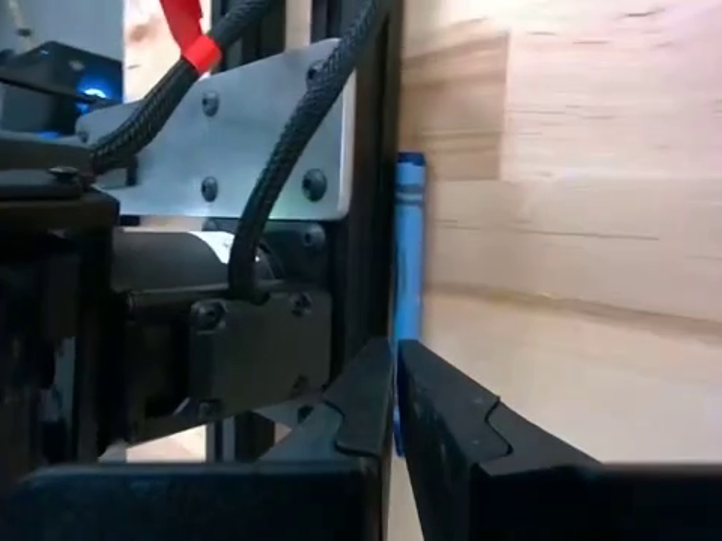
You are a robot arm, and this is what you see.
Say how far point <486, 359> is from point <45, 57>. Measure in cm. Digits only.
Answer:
151.3
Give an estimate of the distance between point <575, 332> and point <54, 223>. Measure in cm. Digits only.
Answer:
11.5
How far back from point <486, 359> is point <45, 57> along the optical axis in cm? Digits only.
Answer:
110.5
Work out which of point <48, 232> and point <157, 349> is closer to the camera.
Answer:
point <48, 232>
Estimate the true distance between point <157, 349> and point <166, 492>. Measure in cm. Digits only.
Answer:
7.5
